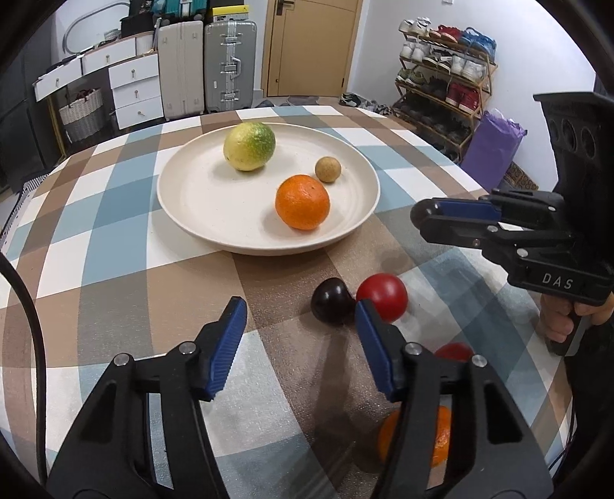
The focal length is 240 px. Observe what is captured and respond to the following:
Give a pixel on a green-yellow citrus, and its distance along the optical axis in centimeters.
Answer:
(250, 146), 19.5 centimeters

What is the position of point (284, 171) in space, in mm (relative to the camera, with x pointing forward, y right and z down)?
(233, -16, -70)

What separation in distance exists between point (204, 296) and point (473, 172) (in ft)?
4.959

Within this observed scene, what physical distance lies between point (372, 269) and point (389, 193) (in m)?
0.109

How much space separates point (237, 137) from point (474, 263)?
25.3cm

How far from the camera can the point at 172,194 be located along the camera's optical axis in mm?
176

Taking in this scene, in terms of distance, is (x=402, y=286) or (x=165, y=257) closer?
(x=402, y=286)

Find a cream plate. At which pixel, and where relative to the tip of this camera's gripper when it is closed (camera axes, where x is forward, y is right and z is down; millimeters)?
(184,192), offset (61, -104, -78)

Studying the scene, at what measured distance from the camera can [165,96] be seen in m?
1.158

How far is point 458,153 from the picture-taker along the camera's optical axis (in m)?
1.182

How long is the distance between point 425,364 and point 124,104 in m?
1.810

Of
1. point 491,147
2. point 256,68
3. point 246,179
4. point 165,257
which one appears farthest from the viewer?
point 256,68

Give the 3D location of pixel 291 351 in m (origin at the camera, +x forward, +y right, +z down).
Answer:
(0.123, -0.005, 0.063)

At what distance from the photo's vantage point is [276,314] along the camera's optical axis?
0.450ft

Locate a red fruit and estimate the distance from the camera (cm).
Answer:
[382, 296], 12.3 cm

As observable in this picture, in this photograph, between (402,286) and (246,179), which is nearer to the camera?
(402,286)

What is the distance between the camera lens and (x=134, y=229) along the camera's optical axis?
16.6cm

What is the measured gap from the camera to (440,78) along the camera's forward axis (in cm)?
110.8

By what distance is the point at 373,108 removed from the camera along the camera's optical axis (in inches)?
67.79

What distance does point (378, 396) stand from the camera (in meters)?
0.107
